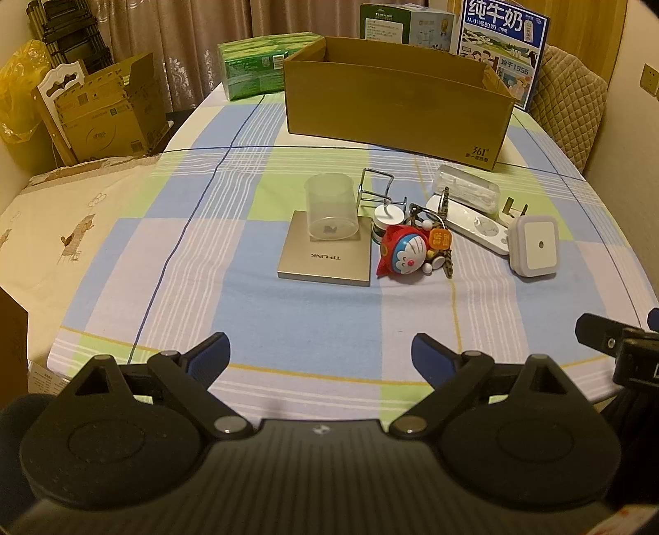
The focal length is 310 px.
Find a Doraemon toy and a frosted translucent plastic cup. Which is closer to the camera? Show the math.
Doraemon toy: at (403, 247), depth ~ 26.1 cm
Frosted translucent plastic cup: at (337, 205), depth ~ 31.5 cm
Comparison: 26.1 < 31.5
Closer to the camera: Doraemon toy
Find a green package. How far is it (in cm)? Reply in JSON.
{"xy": [250, 63], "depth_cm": 52.1}
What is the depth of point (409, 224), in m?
0.293
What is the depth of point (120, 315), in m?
0.260
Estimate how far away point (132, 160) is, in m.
0.964
